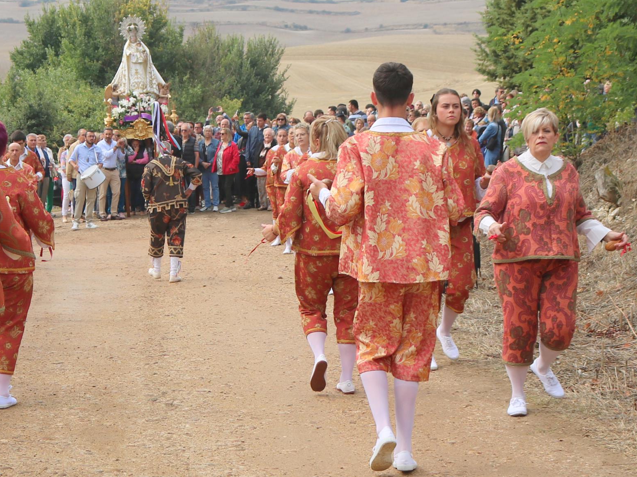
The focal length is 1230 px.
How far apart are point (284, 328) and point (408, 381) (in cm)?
513

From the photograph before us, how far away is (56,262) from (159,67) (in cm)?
3217

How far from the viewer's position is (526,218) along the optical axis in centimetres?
818

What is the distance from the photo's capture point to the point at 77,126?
35127 mm

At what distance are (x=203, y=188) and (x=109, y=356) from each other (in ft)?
54.2

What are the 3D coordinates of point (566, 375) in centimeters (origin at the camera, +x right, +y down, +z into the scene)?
(186, 104, 945)

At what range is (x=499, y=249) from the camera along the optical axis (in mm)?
8263

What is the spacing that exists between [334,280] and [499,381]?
1518 millimetres

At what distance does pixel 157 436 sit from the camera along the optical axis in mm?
7794

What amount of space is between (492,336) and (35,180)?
4415 millimetres

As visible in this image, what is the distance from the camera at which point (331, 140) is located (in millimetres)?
8574

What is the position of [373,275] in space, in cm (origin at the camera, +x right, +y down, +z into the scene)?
(29, 20, 671)

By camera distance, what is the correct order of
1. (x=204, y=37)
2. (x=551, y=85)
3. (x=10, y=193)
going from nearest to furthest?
(x=10, y=193) < (x=551, y=85) < (x=204, y=37)

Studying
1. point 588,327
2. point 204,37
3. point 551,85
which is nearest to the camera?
point 588,327

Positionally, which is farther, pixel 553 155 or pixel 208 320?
pixel 208 320

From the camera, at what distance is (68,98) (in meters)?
37.0

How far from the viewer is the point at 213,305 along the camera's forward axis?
13.3m

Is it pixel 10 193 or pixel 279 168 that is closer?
pixel 10 193

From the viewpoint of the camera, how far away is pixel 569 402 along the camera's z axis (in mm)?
8616

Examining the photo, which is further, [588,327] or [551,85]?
[551,85]

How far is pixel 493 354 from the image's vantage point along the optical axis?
1051 centimetres

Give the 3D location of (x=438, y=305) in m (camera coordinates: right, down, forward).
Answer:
(0.66, 0.37, 6.91)

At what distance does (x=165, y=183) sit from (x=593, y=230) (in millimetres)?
8095
